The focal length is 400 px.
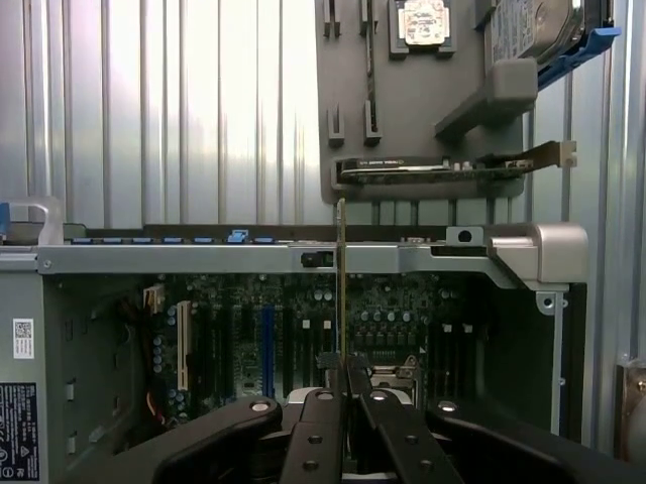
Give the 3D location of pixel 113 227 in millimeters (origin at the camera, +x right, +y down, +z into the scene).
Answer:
(-215, -20, 407)

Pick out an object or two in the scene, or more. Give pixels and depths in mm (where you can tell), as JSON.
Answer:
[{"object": "motherboard", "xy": [282, 323], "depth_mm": 397}, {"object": "ram", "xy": [341, 272]}]

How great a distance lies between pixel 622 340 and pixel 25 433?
0.54 m

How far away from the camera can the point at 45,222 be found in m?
0.27

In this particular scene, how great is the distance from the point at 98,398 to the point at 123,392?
1.74 inches

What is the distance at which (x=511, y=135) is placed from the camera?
401 millimetres

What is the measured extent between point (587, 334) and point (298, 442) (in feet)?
1.47

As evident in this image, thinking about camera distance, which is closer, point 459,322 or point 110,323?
point 110,323

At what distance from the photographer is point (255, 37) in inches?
15.95

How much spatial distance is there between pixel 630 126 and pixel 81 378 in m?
0.56

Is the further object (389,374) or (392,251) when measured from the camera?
(389,374)

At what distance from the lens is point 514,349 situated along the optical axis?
32.1 cm

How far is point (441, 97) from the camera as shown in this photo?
39.7 centimetres

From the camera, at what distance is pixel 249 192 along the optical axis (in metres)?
0.41

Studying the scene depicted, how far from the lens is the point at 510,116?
386 mm

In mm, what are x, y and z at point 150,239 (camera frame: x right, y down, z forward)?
(-168, -8, 389)

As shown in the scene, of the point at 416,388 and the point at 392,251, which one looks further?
the point at 416,388

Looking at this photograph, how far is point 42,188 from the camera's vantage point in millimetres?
407
